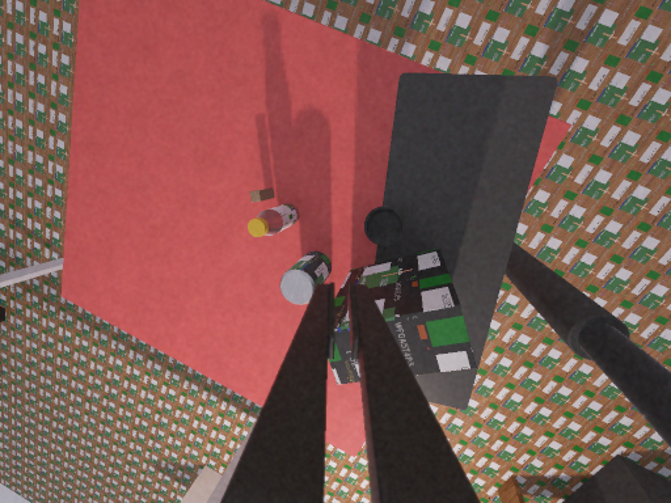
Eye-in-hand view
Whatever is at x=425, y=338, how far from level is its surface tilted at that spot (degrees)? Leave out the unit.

0

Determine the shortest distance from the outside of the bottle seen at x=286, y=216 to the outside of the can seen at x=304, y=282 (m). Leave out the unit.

0.06

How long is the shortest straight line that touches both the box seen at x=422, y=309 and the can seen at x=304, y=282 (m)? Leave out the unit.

0.04

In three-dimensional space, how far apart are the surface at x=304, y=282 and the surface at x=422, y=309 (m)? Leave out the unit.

0.22

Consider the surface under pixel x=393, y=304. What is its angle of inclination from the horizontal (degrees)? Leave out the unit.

90

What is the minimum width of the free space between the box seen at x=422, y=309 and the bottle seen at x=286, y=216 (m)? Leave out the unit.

0.15

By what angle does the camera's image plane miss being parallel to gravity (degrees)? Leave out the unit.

69

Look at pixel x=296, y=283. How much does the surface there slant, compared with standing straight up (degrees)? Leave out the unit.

90

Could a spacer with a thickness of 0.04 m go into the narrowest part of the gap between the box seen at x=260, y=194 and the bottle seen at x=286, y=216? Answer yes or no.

no

